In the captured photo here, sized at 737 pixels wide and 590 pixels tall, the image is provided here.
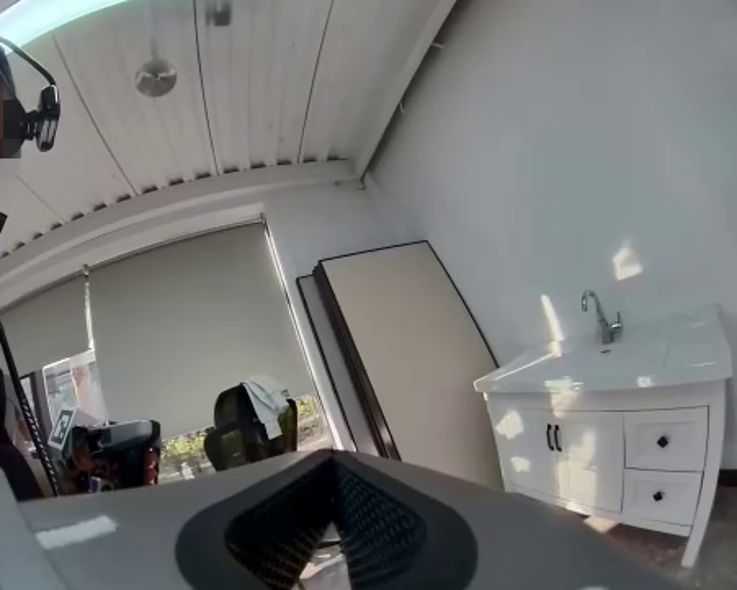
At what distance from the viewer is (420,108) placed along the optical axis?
1.700 m

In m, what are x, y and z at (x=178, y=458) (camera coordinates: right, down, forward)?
(-1.540, 1.315, 1.401)

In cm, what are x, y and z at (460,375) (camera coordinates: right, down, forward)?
(60.3, 50.5, 152.3)

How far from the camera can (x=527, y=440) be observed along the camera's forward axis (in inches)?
37.92

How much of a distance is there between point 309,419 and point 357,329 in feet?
3.363

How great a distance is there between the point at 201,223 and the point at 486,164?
7.410 feet

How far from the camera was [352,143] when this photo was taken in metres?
2.258

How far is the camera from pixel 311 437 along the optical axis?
1850mm

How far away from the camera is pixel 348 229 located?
230.9 cm

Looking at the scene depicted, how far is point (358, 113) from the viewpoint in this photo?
1941 mm

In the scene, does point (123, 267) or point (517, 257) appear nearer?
point (517, 257)

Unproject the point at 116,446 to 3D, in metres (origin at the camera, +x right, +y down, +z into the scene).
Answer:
(-0.310, 0.181, 0.177)

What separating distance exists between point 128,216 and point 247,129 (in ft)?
4.063

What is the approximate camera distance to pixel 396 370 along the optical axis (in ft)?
4.672

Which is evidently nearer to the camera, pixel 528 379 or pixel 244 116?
pixel 528 379

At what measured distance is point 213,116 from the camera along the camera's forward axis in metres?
1.401

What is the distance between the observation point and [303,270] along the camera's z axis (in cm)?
203.0

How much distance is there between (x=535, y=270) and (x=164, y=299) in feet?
8.847

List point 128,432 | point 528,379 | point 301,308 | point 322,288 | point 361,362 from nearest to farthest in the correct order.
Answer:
point 128,432, point 528,379, point 361,362, point 322,288, point 301,308

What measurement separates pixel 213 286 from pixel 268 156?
1.269 m

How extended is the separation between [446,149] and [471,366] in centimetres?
149.6

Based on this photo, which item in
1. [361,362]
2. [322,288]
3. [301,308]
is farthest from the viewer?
[301,308]

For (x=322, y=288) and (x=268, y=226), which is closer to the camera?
(x=322, y=288)
